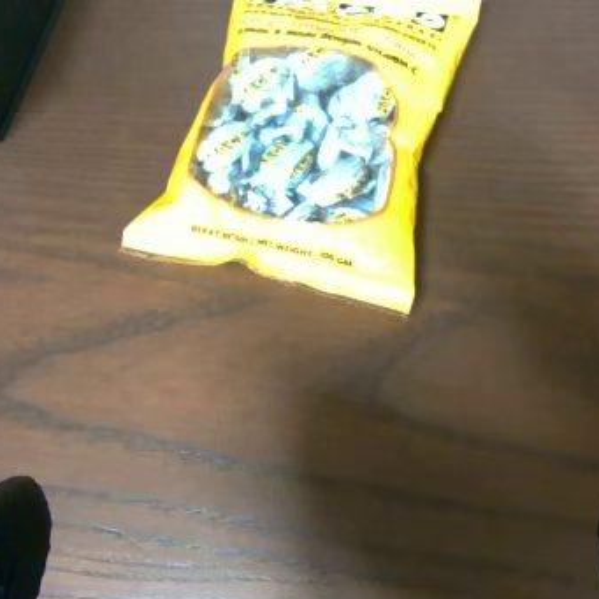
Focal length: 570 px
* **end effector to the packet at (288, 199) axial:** 5.4 in.
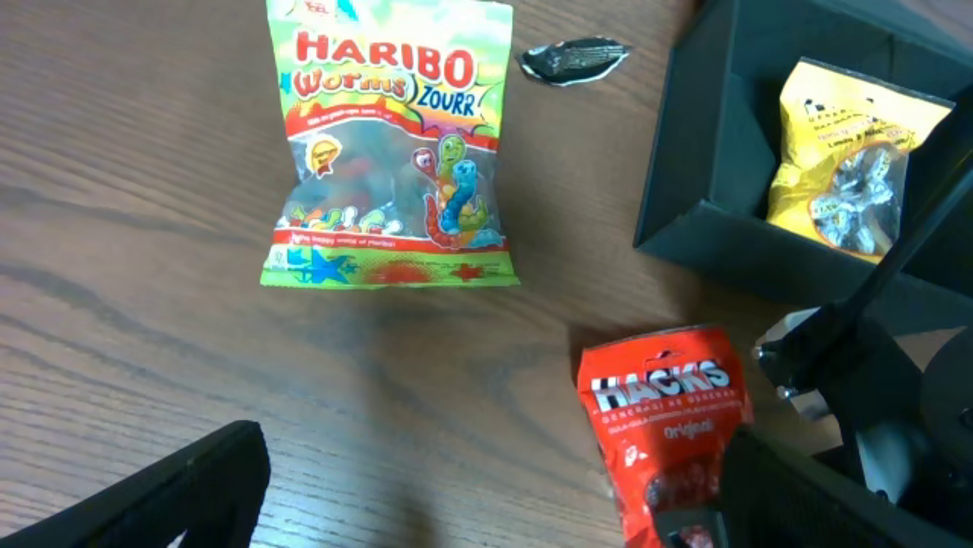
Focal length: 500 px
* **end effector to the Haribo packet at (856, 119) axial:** 11.4 in.
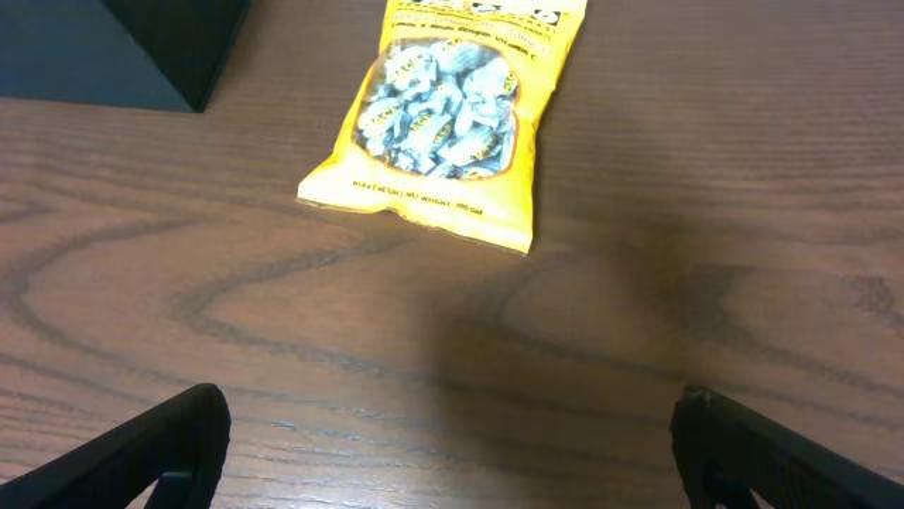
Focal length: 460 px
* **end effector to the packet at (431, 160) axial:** 5.4 in.
